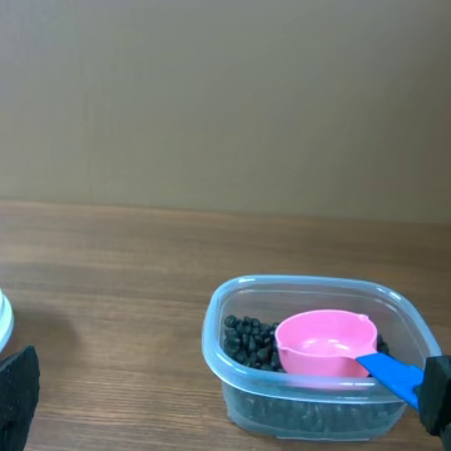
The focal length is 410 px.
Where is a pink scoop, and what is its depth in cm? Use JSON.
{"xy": [325, 337], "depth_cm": 32.2}
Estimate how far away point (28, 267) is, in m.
0.47
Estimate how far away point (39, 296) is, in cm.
41.8
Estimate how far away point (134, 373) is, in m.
0.33
